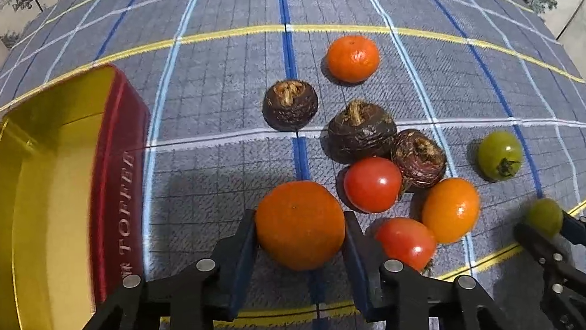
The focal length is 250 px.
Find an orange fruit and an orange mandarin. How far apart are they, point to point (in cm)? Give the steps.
Orange fruit: at (451, 210), depth ≈ 11.4 cm
Orange mandarin: at (299, 224), depth ≈ 9.5 cm
Offset in the image plane ≈ 8.1 cm
Depth offset = 11.4 − 9.5 = 1.9 cm
Distance = √(offset in the image plane² + depth offset²) = √(8.1² + 1.9²) = 8.3 cm
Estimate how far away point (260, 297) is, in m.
0.118
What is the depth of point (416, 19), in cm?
23.2
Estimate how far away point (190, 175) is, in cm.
14.8
